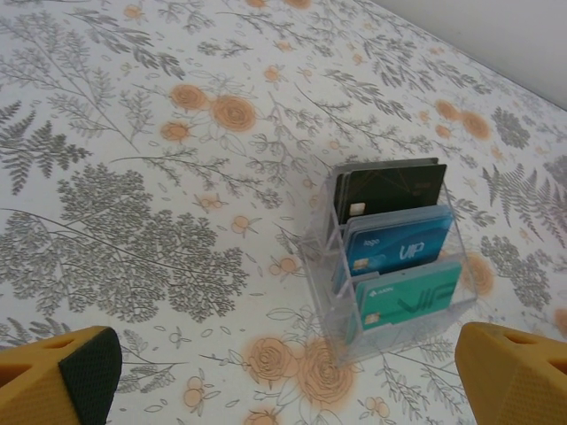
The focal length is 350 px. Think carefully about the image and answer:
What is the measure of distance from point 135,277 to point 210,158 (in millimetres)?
109

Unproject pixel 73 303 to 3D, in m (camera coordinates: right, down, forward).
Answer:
(-0.125, 0.055, 0.210)

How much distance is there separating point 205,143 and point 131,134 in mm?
56

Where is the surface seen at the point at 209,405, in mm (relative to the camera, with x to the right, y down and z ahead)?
(-43, 117, 210)

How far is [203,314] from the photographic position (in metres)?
0.23

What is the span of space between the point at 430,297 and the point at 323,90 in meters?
0.22

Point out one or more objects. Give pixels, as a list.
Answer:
- clear card rack (321, 266)

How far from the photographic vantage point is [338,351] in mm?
234

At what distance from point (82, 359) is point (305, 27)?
1.314 feet

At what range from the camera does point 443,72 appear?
1.440 ft

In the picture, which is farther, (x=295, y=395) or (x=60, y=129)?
(x=60, y=129)

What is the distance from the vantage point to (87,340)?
3.20 inches

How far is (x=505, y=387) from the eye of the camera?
74mm

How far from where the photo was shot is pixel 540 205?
388 mm

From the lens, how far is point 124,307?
0.715 ft

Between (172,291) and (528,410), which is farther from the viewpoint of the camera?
(172,291)

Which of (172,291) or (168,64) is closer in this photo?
(172,291)

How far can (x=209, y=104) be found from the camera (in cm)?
30.4
